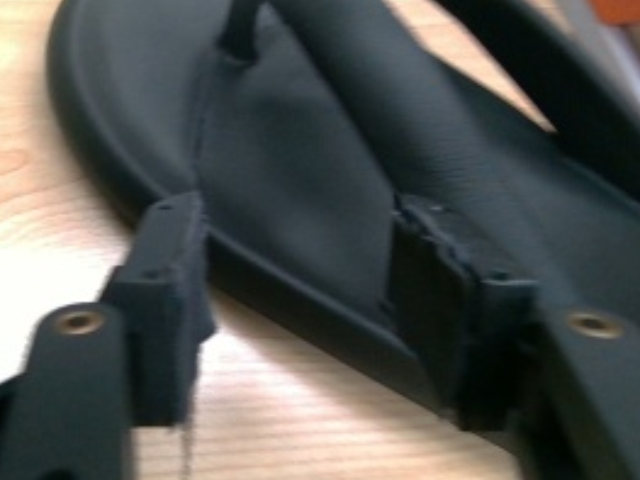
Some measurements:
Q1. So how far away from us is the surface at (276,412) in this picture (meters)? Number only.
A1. 0.149

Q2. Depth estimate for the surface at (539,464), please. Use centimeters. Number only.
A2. 7.4

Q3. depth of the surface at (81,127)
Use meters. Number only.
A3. 0.145

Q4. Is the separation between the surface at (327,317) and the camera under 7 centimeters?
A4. no

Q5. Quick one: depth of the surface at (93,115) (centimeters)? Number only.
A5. 14.5

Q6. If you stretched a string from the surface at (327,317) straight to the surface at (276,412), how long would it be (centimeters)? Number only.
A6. 3.1

